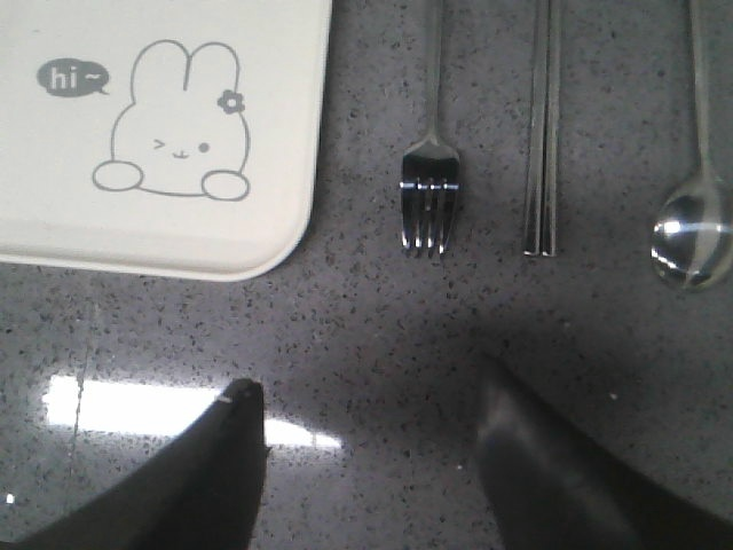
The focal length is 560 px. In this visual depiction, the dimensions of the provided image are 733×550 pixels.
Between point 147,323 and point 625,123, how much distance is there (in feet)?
0.733

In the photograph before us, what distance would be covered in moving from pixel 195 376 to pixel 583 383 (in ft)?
0.529

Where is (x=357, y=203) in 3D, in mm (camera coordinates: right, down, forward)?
(-2, -25, 245)

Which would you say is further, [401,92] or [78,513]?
[401,92]

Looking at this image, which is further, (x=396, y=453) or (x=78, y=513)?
(x=396, y=453)

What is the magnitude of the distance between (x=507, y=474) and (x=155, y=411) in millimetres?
178

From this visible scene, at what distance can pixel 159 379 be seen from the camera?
236 mm

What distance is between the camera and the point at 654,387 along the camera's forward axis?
9.21 inches

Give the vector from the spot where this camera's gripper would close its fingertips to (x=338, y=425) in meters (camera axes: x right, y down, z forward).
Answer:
(-0.013, 0.036, 0.117)

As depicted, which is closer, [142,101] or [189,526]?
[189,526]

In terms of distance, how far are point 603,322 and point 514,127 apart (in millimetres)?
91

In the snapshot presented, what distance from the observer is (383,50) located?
254 millimetres

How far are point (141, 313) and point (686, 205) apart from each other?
0.775ft

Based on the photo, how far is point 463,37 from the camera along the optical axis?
10.02 inches

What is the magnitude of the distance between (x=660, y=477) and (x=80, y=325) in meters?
0.246

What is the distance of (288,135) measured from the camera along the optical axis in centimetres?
24.7

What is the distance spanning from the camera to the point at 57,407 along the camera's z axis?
0.235 meters

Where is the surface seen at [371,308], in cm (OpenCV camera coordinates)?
(0.4, 2.0, 23.9)

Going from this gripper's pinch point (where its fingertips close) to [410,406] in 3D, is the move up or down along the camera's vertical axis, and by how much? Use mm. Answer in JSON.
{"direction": "down", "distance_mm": 28}

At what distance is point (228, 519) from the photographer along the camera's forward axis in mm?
90

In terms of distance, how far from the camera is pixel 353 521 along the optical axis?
22.9 centimetres

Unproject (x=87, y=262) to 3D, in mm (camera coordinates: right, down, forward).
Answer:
(-113, 1, 233)

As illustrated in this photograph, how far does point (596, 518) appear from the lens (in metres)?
0.066

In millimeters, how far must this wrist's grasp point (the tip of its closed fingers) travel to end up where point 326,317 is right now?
124

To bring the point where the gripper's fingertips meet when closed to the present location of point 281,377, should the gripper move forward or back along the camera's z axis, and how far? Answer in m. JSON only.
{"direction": "forward", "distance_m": 0.120}
